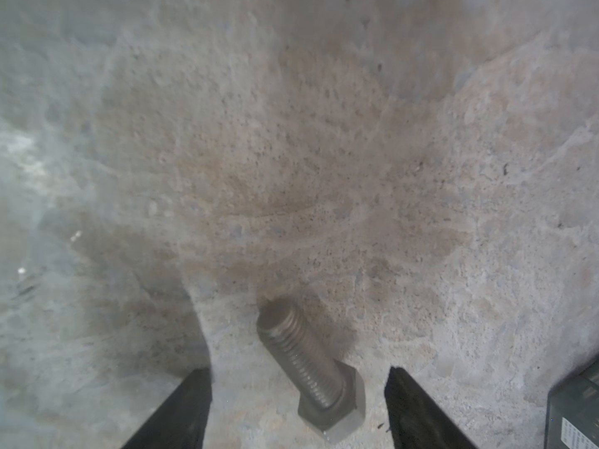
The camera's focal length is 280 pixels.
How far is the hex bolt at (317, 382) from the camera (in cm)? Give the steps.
Physical size ≈ 5.4 cm
Edges: (259, 315), (357, 427)
Size in the image = √((357 − 259)² + (427 − 315)²) = 149 px
Depth = focal length × physical size / size in the image = 280 × 5.4 / 149 = 10.1 cm
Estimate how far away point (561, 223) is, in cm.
14.3
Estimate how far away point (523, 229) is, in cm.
13.4
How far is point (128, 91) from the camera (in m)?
0.066
